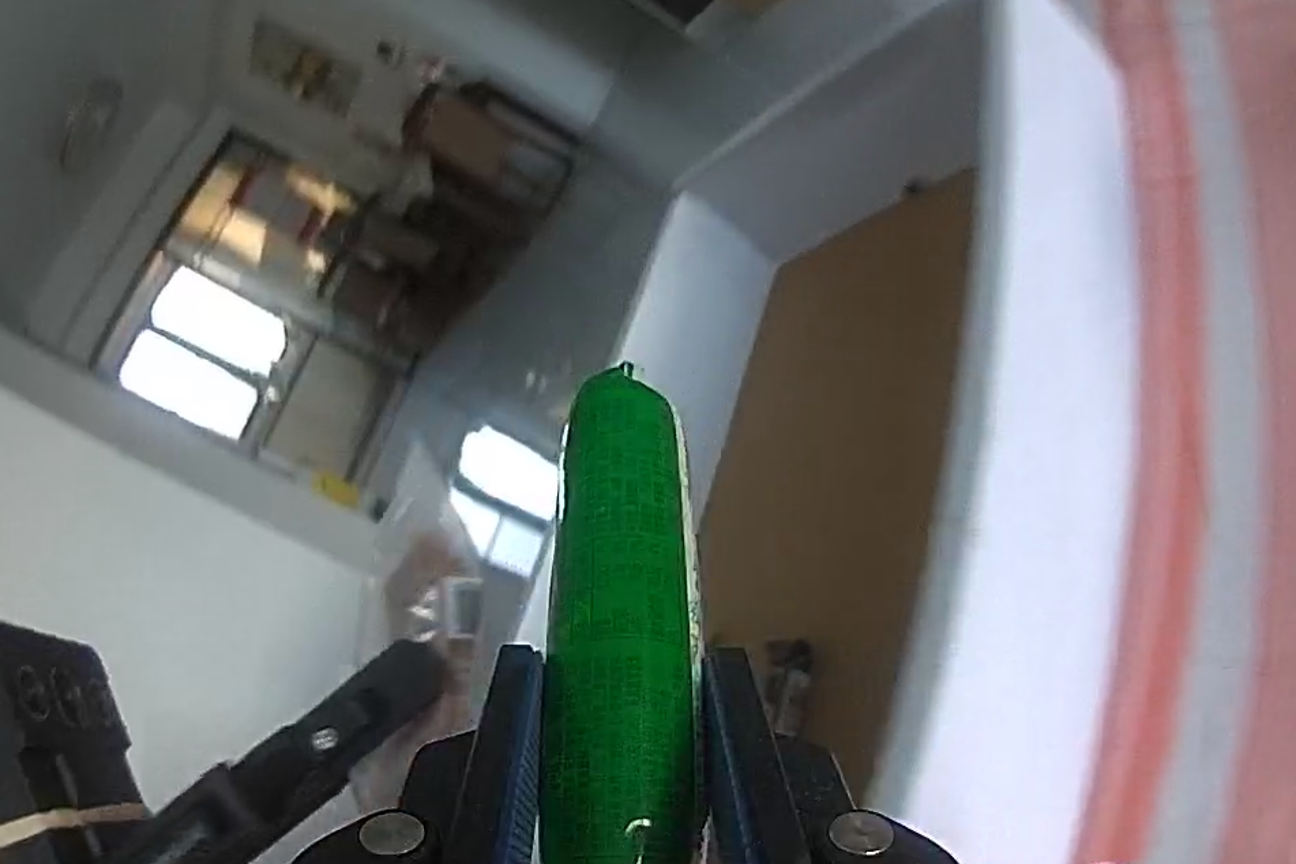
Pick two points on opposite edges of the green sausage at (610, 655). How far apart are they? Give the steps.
Actual size ~ 2.2 cm
Edges: (545, 655), (703, 655)
Apparent size = 703 - 545 = 158 px
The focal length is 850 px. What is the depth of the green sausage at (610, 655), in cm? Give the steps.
Distance = focal length * actual size / apparent size = 850 * 2.2 / 158 = 11.8 cm
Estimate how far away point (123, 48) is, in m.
3.343
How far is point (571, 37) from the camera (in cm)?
399.2
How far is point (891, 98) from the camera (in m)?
0.427
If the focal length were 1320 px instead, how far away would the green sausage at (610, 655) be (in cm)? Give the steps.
Distance = focal length * actual size / apparent size = 1320 * 2.2 / 158 = 18.4 cm
